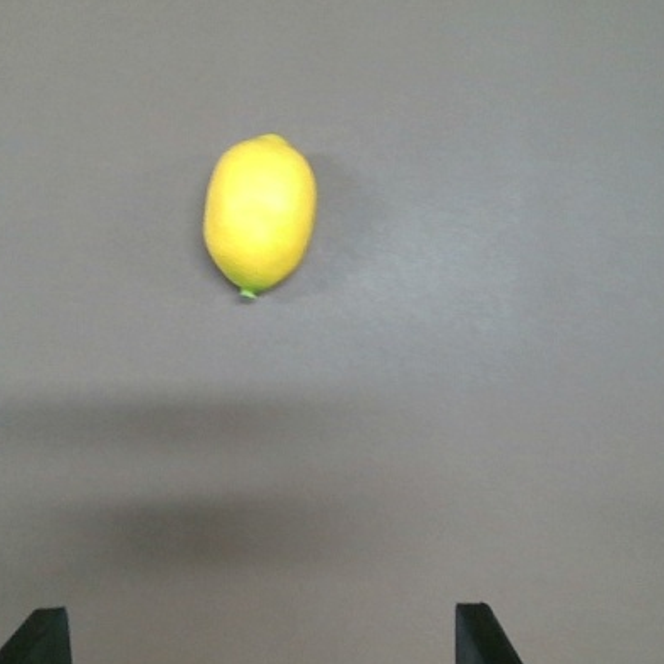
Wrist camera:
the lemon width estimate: 62 millimeters.
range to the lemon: 349 millimeters.
